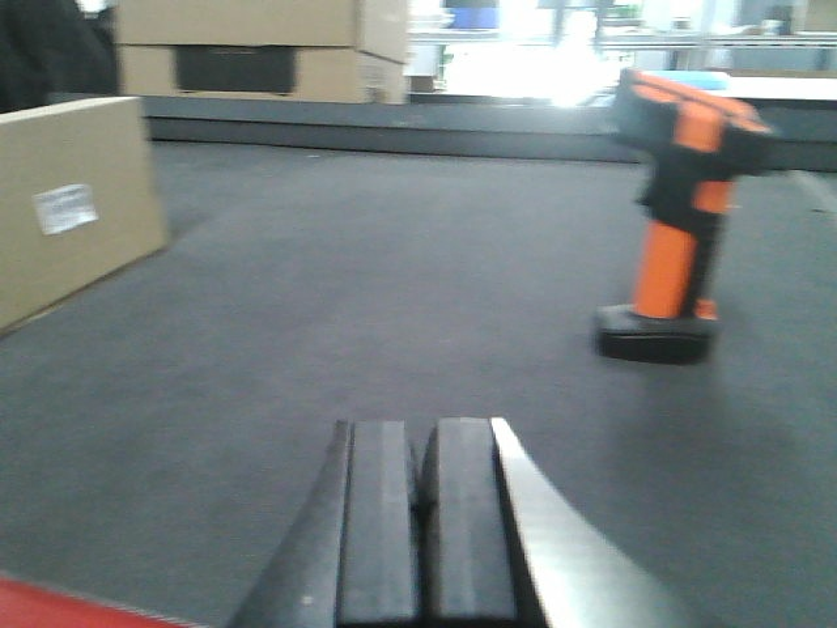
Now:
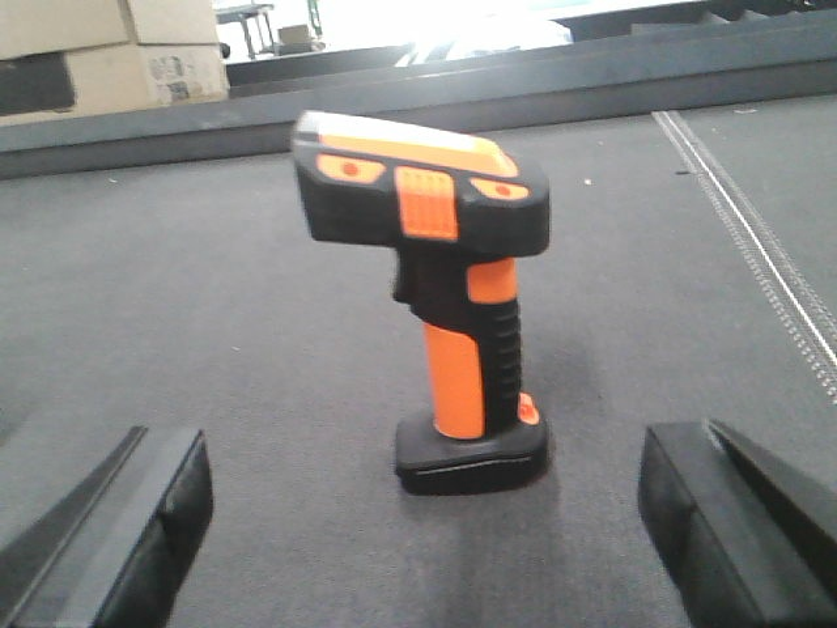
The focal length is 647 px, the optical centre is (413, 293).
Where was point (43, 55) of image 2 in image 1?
[279, 47]
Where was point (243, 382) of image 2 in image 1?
[460, 285]
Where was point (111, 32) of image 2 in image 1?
[340, 36]
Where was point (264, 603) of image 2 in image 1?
[507, 389]
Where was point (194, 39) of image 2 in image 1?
[391, 56]
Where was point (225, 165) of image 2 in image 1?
[407, 157]
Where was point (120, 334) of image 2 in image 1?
[355, 247]
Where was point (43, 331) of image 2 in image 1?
[294, 238]
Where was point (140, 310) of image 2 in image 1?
[365, 236]
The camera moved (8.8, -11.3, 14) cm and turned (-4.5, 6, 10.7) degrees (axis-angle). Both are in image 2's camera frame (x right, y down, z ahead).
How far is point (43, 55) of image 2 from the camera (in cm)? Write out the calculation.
Match in image 1: (279, 47)
Lens distortion: small
Without the rotation = (279, 47) rotated by (4.5, -6, -10.7) degrees = (149, 16)
Parallax in x = 149 - 43 = 106 px
Pixels from centre = 149 - 413 = -264 px
Depth = (focal length × move right - pixels from centre × move ahead) / parallax = (647 × 8.8 - (-264) × 14) / 106 = (5693.6 - (-3696)) / 106 = 9389.6 / 106 = 88.6 cm
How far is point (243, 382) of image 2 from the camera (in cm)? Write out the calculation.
Match in image 1: (460, 285)
Lens distortion: small
Without the rotation = (460, 285) rotated by (4.5, -6, -10.7) degrees = (386, 232)
Parallax in y = 232 - 382 = -150 px
Pixels from centre = 232 - 293 = -61 px
Depth = (focal length × move down - pixels from centre × move ahead) / parallax = (647 × (-11.3) - (-61) × 14) / (-150) = (-7311.1 - (-854)) / (-150) = -6457.1 / (-150) = 43.0 cm
